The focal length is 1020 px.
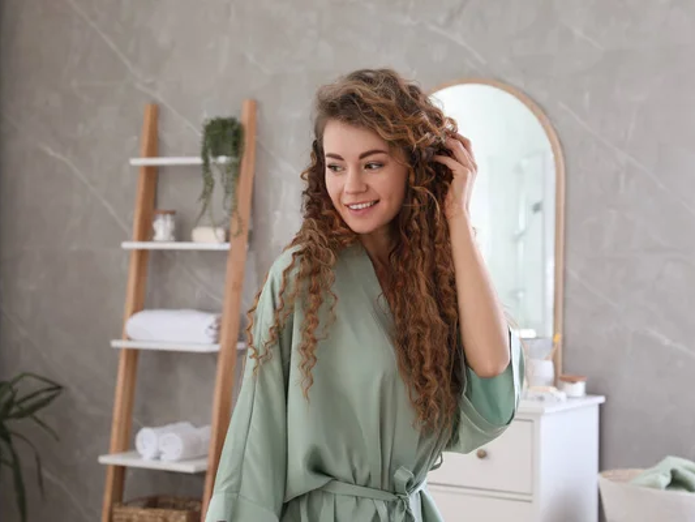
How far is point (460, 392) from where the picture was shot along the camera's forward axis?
1518mm

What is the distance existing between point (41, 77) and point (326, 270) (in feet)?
11.3

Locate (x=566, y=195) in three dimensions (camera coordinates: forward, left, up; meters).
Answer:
(3.60, -0.77, 0.23)

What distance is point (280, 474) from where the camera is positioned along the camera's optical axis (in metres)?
1.44

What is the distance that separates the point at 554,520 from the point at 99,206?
91.7 inches

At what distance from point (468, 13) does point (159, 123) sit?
137 centimetres

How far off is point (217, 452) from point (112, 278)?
94 cm

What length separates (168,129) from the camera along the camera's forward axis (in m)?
4.25

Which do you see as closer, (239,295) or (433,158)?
(433,158)

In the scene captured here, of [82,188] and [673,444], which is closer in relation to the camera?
[673,444]

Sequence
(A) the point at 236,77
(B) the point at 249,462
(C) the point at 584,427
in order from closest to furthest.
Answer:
(B) the point at 249,462 < (C) the point at 584,427 < (A) the point at 236,77

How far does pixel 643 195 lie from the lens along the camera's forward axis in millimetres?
3494

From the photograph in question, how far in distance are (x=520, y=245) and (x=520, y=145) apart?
0.36 metres

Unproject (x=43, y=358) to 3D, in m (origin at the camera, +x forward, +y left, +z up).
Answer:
(4.47, 1.32, -0.42)

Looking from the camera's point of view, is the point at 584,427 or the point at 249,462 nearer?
the point at 249,462

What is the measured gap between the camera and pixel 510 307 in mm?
3672

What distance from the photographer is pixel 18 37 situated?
15.0ft

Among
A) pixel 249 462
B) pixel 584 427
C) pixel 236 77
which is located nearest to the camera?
pixel 249 462

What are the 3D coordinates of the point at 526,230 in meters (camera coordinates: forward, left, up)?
(3.65, -0.64, 0.11)

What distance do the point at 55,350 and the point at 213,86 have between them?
1.34 m

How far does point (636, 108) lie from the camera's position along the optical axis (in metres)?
3.51

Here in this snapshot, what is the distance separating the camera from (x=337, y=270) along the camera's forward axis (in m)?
1.50

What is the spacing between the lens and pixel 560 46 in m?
3.62
